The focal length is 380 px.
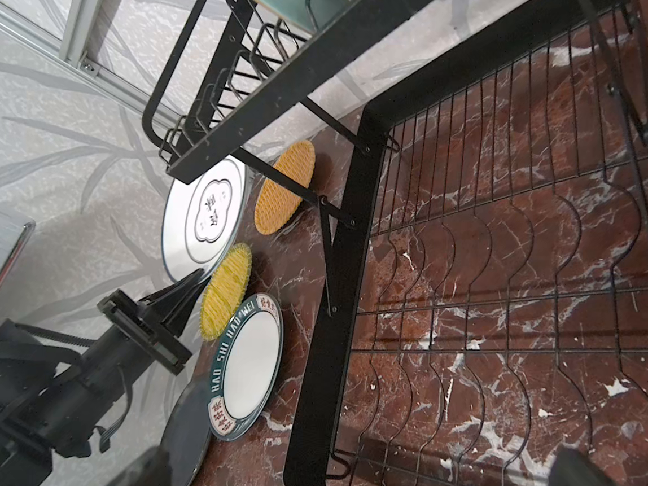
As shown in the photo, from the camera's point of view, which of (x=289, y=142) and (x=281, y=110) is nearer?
(x=281, y=110)

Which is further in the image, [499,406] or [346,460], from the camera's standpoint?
[346,460]

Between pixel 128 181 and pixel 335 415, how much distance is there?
66.4 centimetres

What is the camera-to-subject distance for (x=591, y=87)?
32.1cm

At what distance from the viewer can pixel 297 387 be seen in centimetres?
49.4

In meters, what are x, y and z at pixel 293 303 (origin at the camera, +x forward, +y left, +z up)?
(0.575, 0.043, -0.085)

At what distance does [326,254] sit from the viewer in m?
0.398

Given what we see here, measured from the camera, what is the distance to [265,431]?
51.3 centimetres

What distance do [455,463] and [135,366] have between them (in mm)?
328

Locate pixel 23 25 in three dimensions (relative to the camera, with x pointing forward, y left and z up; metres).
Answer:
(0.731, 0.529, 0.361)

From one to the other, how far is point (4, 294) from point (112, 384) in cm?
42.8

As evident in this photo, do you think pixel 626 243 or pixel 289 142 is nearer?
pixel 626 243

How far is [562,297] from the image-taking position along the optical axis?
0.278 meters

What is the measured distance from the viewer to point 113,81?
31.76 inches

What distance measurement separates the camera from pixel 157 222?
84.3cm

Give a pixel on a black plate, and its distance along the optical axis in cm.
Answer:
[185,433], 66.5 cm

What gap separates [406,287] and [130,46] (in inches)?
25.92

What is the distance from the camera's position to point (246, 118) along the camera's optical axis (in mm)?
219
